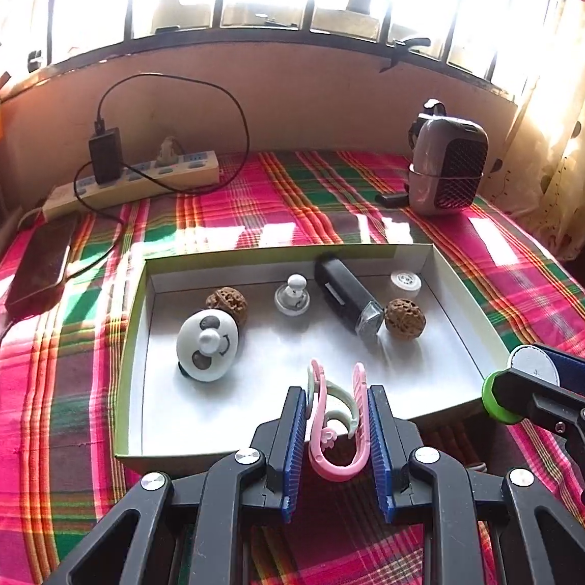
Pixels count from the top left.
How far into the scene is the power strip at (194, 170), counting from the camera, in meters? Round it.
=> ~0.33 meters
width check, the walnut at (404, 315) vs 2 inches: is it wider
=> no
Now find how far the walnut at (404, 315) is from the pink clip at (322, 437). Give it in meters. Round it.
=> ~0.13 meters
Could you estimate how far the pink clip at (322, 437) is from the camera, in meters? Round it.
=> ~0.11 meters
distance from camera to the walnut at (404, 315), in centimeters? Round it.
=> ~21 centimeters
